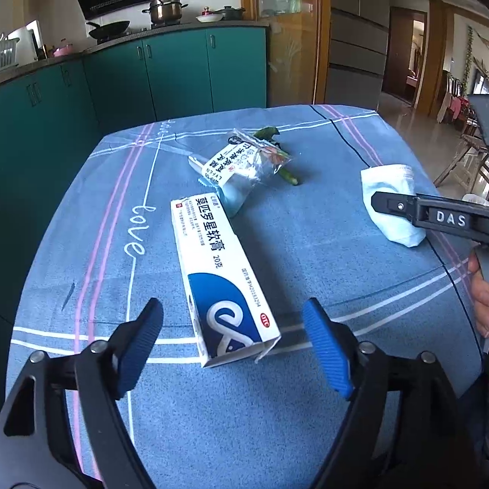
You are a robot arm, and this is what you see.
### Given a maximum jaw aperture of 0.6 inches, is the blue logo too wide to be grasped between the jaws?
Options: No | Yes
Yes

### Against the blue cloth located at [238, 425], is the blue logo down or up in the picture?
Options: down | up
up

